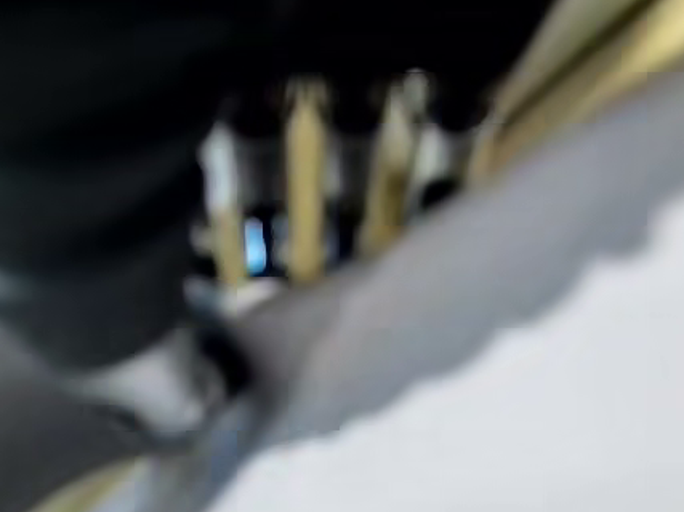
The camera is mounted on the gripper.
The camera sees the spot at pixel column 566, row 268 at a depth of 10.3cm.
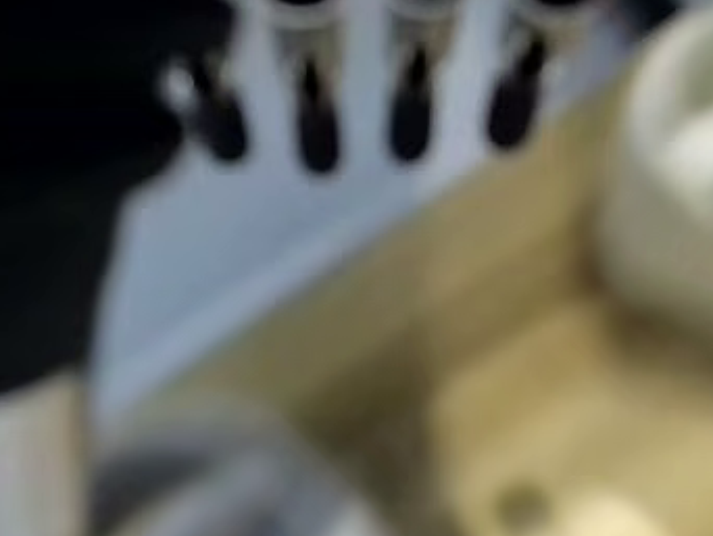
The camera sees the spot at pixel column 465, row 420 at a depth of 16.6cm.
